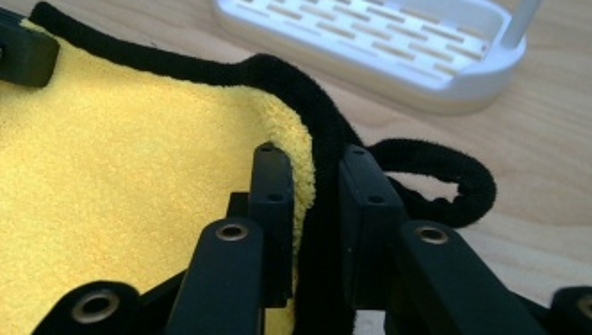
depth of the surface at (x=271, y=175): 0.086m
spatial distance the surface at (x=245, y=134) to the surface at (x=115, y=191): 0.047m
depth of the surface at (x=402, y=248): 0.069m
